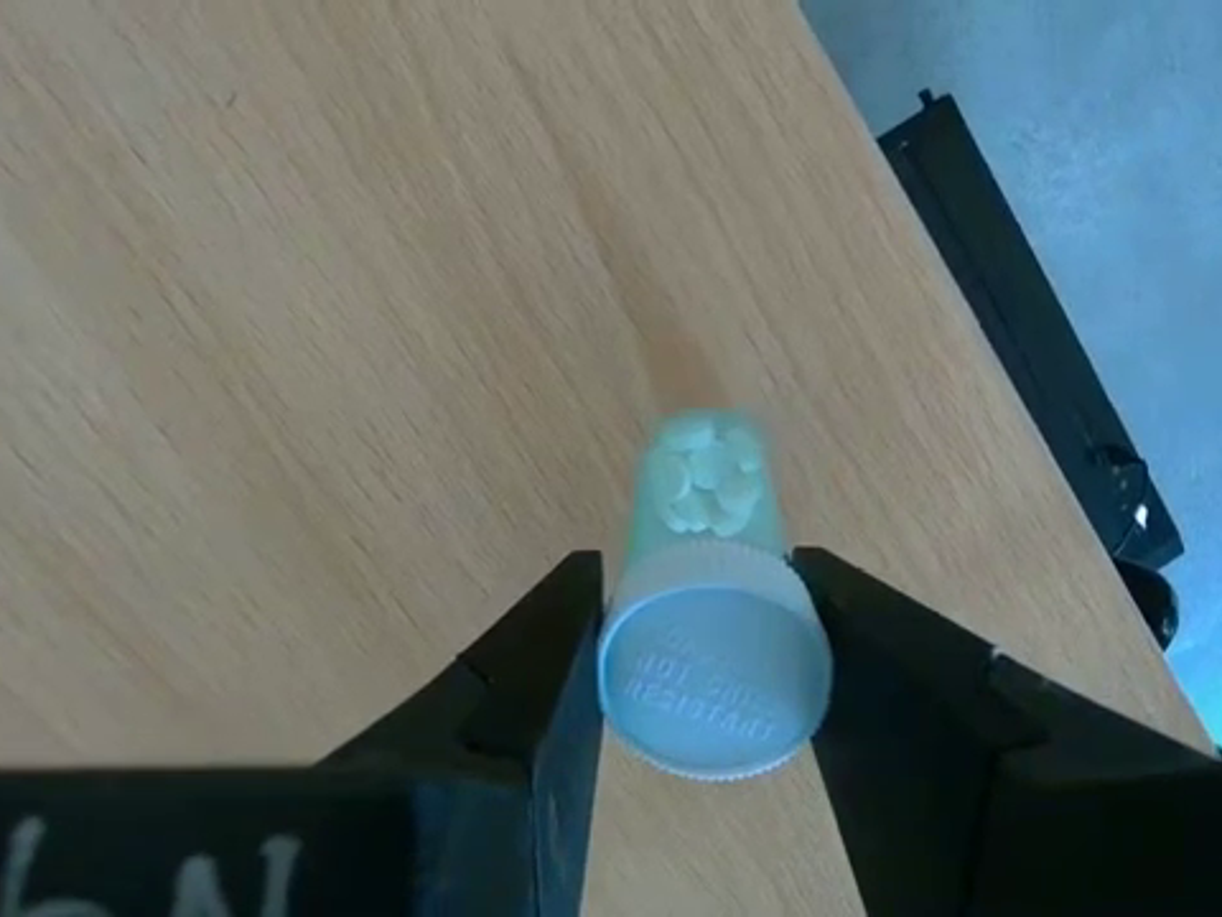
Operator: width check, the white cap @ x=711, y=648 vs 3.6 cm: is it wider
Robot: nope
